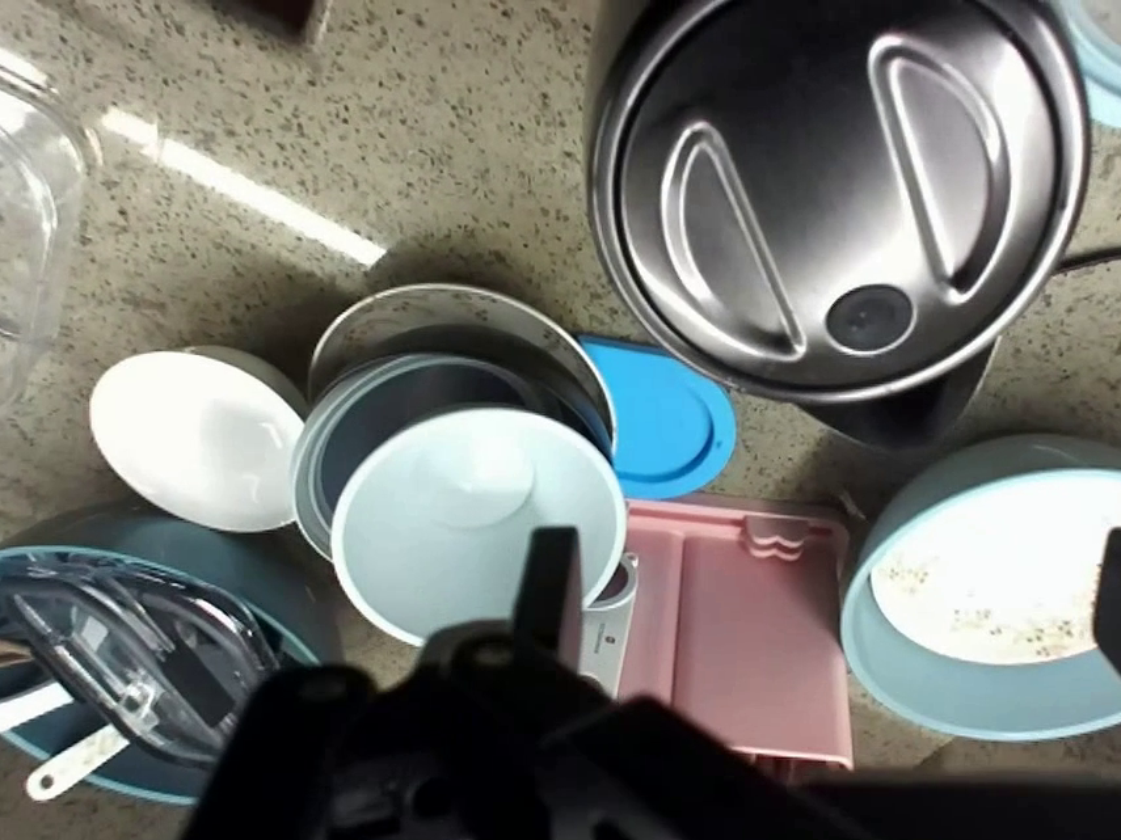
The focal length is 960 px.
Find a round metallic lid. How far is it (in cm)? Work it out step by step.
Location: (845, 181)
Edges: (593, 201), (1079, 201)
Size in pixels = 1079 - 593 = 486 px
True size ~ 11.9 cm
Distance from the camera = focal length * true size / size in pixels = 960 * 11.9 / 486 = 23.5 cm
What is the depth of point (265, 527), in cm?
57.5
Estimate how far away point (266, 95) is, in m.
0.47
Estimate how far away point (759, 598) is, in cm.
58.6
